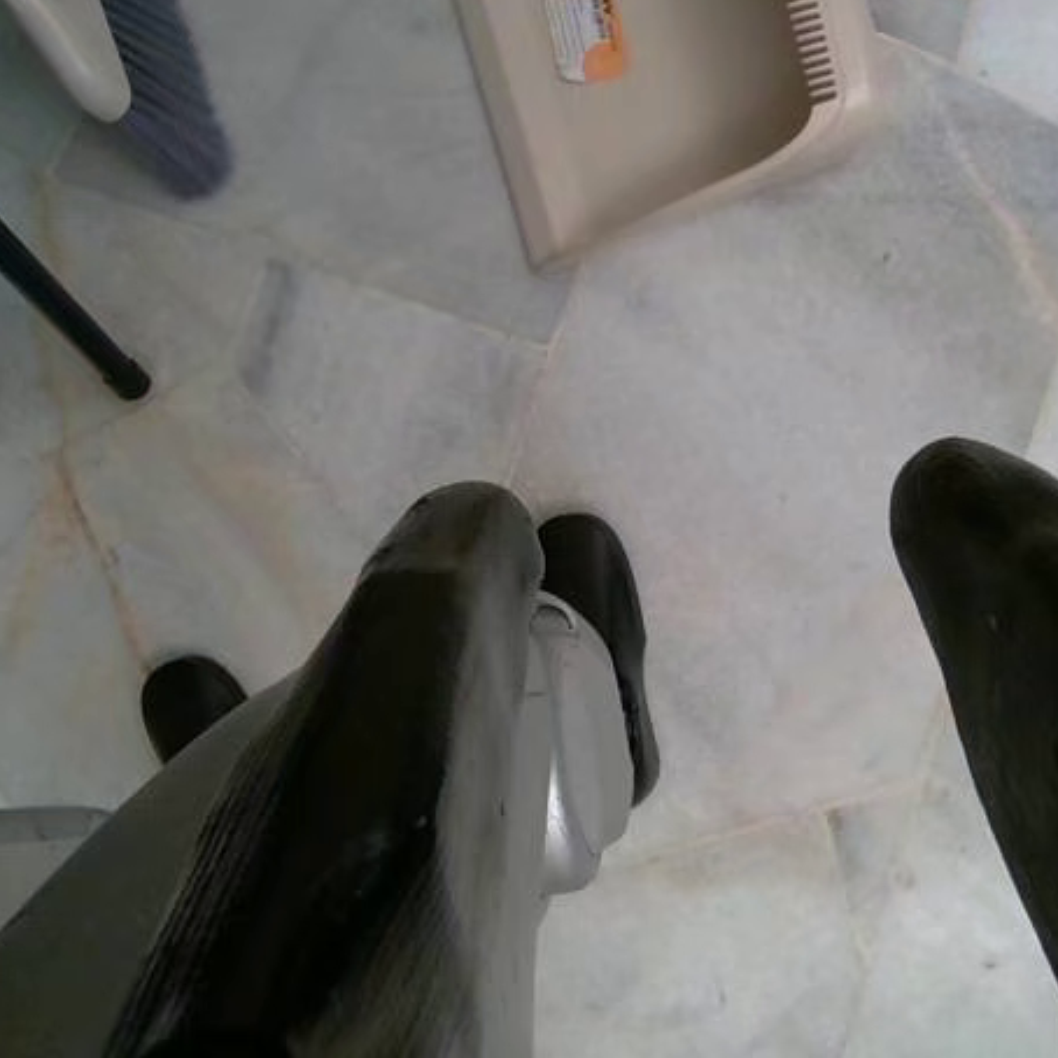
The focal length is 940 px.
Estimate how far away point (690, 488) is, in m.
0.630
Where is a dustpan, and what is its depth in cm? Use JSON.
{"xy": [660, 78], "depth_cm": 61.0}
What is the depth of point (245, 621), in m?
0.641
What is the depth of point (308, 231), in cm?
63.5
